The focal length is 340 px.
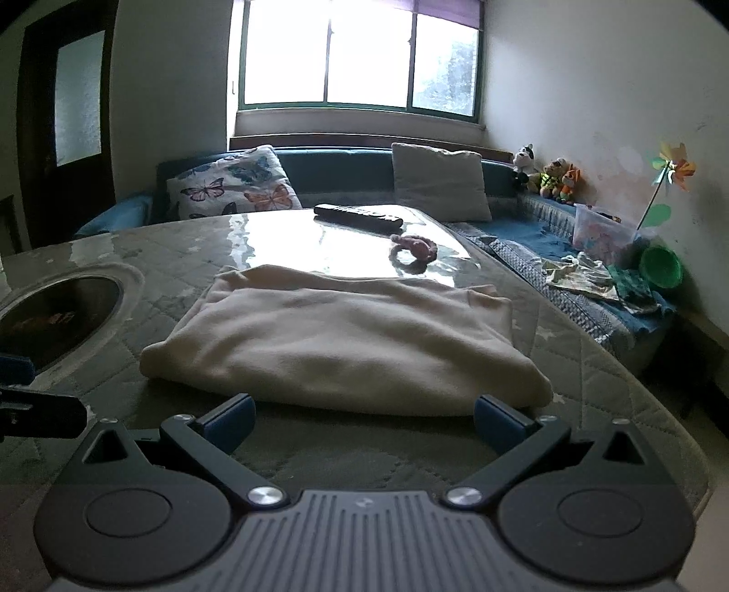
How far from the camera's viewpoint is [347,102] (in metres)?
2.310

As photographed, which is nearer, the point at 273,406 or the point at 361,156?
the point at 273,406

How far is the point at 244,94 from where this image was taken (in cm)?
208.2

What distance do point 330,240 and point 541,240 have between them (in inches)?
60.07

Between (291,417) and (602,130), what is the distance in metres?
2.157

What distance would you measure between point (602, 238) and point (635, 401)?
4.996 feet

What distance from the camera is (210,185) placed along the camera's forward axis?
142.1 centimetres

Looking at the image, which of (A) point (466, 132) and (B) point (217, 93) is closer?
(B) point (217, 93)

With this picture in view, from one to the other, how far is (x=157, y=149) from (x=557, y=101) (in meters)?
2.534

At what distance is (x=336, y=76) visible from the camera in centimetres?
217.7

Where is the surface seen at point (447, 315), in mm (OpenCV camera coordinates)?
(64, -1, 259)

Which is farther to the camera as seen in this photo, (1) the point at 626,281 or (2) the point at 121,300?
(1) the point at 626,281

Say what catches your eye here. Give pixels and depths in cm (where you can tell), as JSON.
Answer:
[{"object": "pink ring toy", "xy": [414, 249]}, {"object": "black remote", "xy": [356, 215], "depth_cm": 55.5}]

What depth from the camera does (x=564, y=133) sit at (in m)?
1.677

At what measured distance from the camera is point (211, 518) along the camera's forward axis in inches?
1.74

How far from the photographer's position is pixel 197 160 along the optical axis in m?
1.568

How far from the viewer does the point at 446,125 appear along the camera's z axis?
8.036 ft

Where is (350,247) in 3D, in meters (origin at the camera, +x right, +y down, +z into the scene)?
(-0.021, -0.094, 0.458)
